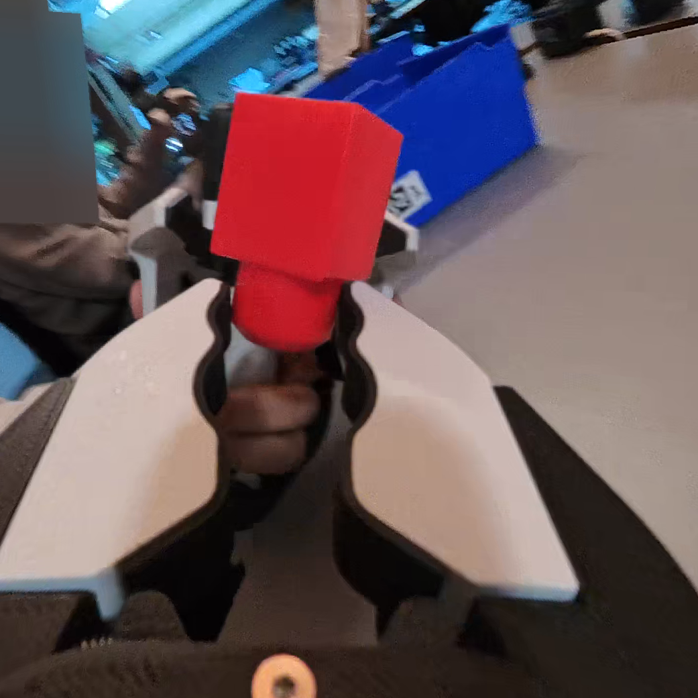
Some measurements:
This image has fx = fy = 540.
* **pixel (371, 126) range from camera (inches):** 4.5
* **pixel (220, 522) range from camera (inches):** 2.9
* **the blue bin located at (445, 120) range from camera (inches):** 17.2
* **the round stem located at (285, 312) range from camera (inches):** 5.0
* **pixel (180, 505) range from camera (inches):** 2.8
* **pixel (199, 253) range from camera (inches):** 7.1
